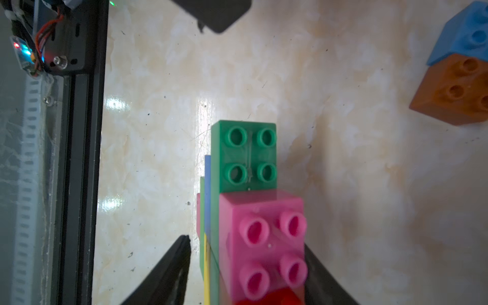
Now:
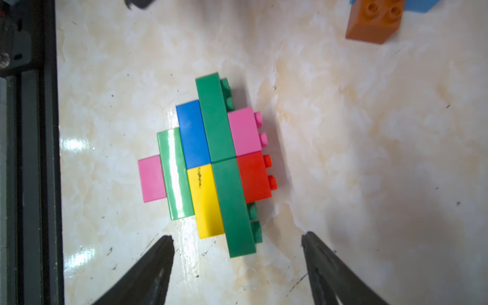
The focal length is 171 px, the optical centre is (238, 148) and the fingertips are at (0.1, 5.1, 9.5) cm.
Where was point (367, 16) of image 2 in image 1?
[446, 98]
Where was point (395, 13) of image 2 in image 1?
[484, 104]
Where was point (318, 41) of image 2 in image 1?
[373, 103]
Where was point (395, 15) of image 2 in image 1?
[483, 107]
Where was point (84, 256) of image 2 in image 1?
[110, 251]
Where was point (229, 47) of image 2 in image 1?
[268, 89]
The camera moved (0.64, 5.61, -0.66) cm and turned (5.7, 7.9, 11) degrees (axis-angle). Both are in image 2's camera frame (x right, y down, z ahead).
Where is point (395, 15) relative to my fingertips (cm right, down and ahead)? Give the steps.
Same point in image 1: (483, 107)
Lens distortion: small, but non-square pixels can throw off triangulation
Depth ≈ 13.1 cm
Right of the camera ≈ 12.0 cm
Down from the camera ≈ -9.5 cm
From the fingertips = (right, down, depth) − fingertips = (12.0, -9.5, 13.1) − (0.1, 5.1, 9.5) = (11.9, -14.6, 3.6) cm
Between the fingers? no
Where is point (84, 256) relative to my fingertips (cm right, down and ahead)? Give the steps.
Same point in image 1: (110, 251)
Lens distortion: small
With the camera's turn undone = (110, 251) rotated by (-5.7, -7.9, -11) degrees = (85, 321)
Parallax in y = 321 − 256 = 65 px
Pixels from centre = 321 − 148 = 173 px
Depth = (focal length × move down − pixels from centre × move ahead) / parallax = (171 × 5.61 − 173 × (-0.66)) / 65 = (959.31 − (-114.18)) / 65 = 1073.49 / 65 = 16.5 cm
Right of the camera ≈ -14.9 cm
Down from the camera ≈ 9.8 cm
From the fingertips = (right, down, depth) − fingertips = (-14.9, 9.8, 16.5) − (0.1, 5.1, 9.5) = (-15.0, 4.7, 7.0) cm
Between the fingers? no
